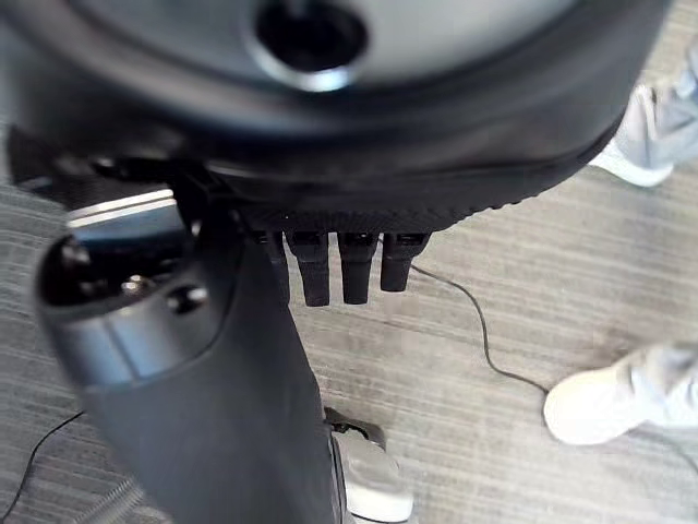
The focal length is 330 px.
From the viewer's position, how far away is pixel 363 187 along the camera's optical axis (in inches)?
2.49

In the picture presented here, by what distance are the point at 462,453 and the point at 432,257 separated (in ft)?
1.194

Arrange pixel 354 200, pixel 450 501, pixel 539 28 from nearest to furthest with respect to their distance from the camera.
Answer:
pixel 539 28, pixel 354 200, pixel 450 501

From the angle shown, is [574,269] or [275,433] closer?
[275,433]

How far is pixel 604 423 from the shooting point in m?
0.567

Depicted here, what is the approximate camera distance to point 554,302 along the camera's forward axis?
0.642m

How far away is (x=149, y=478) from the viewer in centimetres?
5.8

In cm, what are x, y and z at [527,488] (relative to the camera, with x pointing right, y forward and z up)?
(31.4, 57.8, -37.6)

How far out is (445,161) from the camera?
5.9 centimetres

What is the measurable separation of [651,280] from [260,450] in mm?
839

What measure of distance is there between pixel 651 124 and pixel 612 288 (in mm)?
316

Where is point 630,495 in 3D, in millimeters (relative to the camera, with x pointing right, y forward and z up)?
(498, 573, -390)

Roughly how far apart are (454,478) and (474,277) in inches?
14.41

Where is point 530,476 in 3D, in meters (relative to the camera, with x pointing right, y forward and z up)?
(0.321, 0.581, -0.357)

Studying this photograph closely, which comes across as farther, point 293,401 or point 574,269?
point 574,269

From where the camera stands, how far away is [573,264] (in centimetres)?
65.7

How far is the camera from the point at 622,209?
2.218ft

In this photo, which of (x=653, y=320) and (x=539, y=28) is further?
(x=653, y=320)

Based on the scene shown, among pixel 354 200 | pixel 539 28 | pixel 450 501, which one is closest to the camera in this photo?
pixel 539 28

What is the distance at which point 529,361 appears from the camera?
61.8cm

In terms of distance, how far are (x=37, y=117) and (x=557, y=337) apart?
2.439 feet

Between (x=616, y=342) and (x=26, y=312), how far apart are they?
3.666ft

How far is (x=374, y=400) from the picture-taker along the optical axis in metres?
0.614
